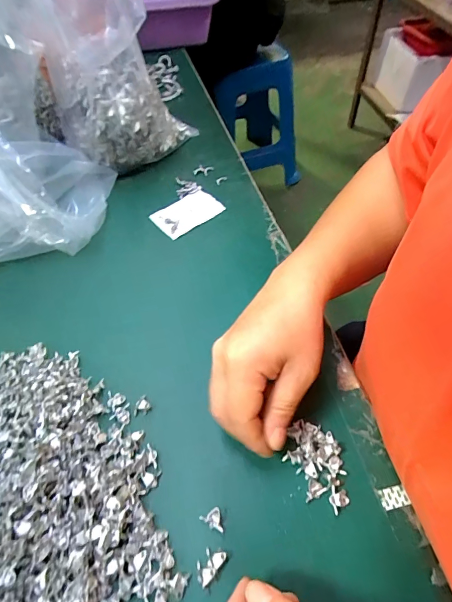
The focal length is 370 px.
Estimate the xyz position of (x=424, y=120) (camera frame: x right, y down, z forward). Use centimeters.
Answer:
(12.4, -11.3, 22.9)

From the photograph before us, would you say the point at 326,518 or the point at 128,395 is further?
the point at 128,395

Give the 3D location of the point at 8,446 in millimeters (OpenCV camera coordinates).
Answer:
(-161, 108, 272)

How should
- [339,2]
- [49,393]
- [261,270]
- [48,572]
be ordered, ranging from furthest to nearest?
[339,2] → [261,270] → [49,393] → [48,572]

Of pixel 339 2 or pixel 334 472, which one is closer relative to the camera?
pixel 334 472

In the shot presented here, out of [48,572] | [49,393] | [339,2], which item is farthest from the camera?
[339,2]

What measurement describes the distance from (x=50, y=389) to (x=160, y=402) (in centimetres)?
9.1

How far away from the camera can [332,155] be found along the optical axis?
1.588m

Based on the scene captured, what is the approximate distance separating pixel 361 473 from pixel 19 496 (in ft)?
0.787

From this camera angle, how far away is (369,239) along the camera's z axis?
28.7 cm

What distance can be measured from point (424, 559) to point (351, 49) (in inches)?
92.86

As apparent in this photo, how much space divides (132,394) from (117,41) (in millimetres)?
348

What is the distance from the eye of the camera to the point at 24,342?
1.267ft

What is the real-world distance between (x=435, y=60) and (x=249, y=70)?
667mm

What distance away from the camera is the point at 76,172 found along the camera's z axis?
451 millimetres

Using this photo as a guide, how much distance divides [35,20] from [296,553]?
0.571m

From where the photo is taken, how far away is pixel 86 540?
0.240m

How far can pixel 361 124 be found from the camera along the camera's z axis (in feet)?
5.303

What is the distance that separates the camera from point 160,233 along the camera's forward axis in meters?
0.433

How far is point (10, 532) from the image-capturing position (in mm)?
232

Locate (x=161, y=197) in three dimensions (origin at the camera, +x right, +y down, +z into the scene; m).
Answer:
(-0.082, -0.132, 0.466)

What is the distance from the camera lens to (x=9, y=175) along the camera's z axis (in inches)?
14.64
